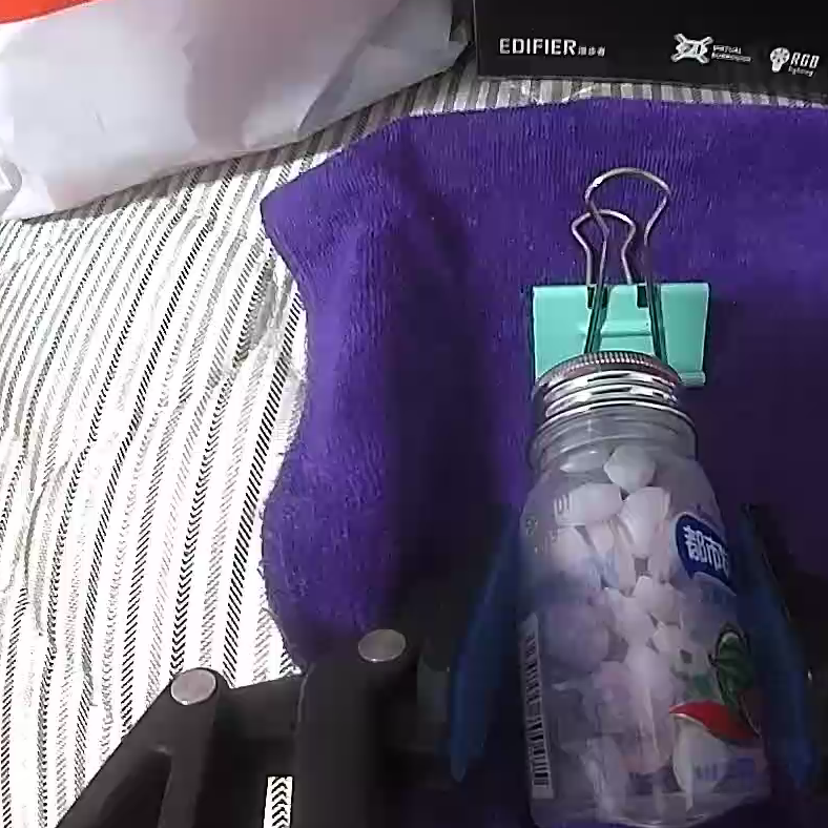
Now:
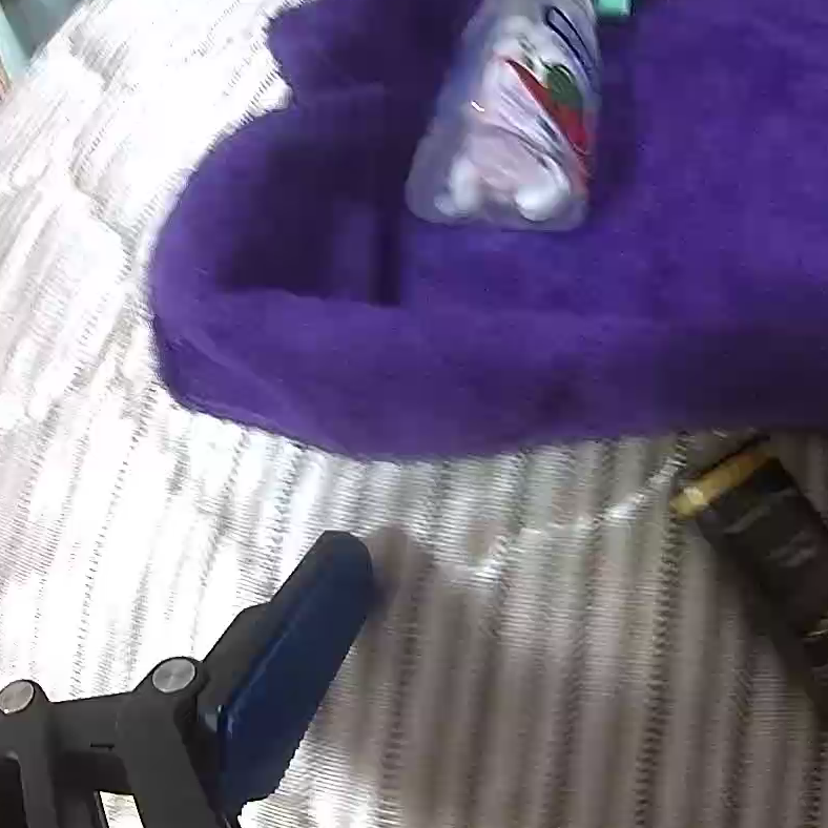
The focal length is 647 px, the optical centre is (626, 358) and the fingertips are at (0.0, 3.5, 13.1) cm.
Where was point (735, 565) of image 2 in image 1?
out of view
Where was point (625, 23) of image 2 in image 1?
[704, 385]
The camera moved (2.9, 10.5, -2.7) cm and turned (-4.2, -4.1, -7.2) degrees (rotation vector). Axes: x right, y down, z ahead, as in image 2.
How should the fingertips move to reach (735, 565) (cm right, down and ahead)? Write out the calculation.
Same point in image 1: out of view, so can't triangulate
Depth ≈ 11.3 cm
Right of the camera ≈ 2.0 cm
Down from the camera ≈ 3.8 cm
From the fingertips = (right, down, depth) - fingertips = (2.0, 3.8, 11.3) - (0.0, 3.5, 13.1) = (2.0, 0.3, -1.8) cm
Between the fingers? yes
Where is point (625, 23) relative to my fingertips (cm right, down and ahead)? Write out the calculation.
Same point in image 1: (704, 385)
Lens distortion: too large to triangulate
Depth ≈ 18.6 cm
Right of the camera ≈ 0.0 cm
Down from the camera ≈ -10.7 cm
From the fingertips = (right, down, depth) - fingertips = (0.0, -10.7, 18.6) - (0.0, 3.5, 13.1) = (0.0, -14.2, 5.5) cm
Between the fingers? no
